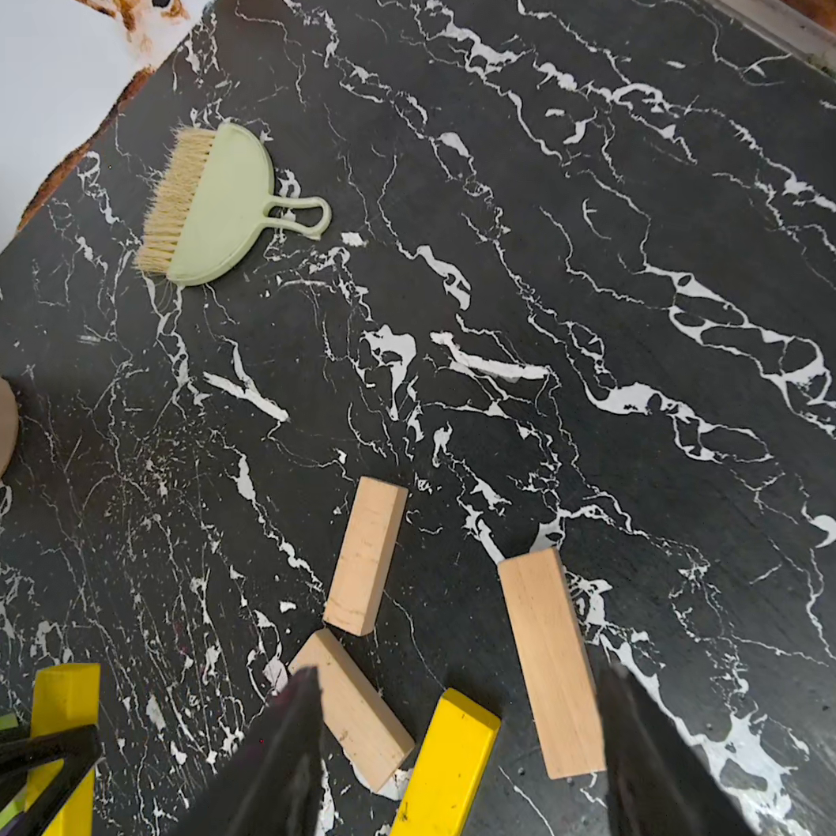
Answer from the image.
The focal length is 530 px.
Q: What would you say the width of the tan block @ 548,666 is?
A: 30 millimetres.
